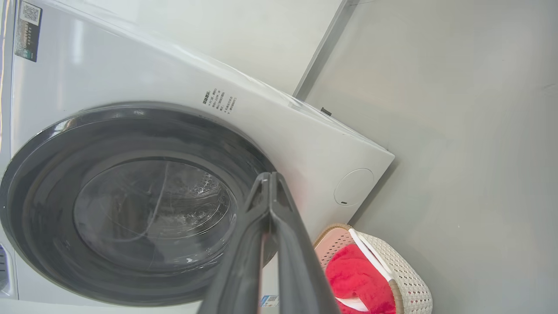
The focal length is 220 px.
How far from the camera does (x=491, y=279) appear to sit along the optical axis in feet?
1.101

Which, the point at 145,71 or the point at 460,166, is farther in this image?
the point at 460,166

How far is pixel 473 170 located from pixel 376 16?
0.708 metres

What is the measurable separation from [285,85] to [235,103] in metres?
0.708

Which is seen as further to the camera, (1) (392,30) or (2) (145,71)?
(1) (392,30)

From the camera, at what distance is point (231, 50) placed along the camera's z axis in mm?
859

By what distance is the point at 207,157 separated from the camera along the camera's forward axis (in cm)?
38.1

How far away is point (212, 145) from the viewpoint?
1.200ft

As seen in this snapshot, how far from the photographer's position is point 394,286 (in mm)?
350

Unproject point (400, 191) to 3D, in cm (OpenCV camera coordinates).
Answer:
(30.1, 4.5, 53.2)

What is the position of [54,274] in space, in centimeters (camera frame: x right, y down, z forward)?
(-44.1, 19.7, 39.1)

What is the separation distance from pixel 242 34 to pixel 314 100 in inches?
16.92

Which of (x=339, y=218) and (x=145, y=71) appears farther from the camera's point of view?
(x=339, y=218)

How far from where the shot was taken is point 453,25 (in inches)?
20.14

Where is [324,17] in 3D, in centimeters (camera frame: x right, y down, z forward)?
(18.4, -65.3, 88.0)

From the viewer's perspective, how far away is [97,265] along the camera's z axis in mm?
440

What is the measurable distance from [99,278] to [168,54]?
484mm

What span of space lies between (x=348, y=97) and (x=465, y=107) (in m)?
0.432

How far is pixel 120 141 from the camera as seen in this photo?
1.087 feet

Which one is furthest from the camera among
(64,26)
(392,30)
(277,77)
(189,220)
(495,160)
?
(277,77)

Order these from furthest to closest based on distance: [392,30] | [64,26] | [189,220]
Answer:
[392,30]
[189,220]
[64,26]

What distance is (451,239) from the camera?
1.334ft

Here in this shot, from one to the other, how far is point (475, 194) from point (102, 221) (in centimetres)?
73.4
